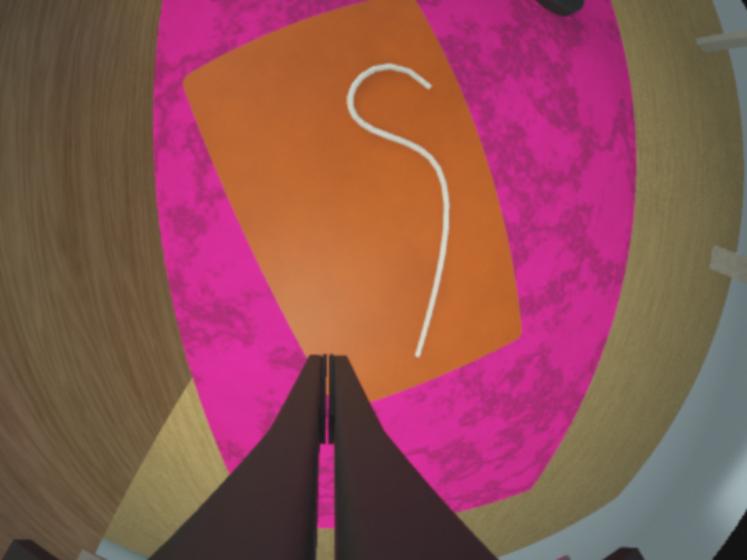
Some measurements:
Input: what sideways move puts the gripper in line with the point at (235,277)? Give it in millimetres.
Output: Just about 82 mm left.
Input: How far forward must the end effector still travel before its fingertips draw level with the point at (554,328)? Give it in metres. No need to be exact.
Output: Still 0.15 m.
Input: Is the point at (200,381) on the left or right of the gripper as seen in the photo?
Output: Going by the photo, left.
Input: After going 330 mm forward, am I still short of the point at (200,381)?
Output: nope
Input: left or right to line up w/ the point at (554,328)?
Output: The point at (554,328)? right.
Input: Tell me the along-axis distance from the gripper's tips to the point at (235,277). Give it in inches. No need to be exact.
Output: 6 in or so.
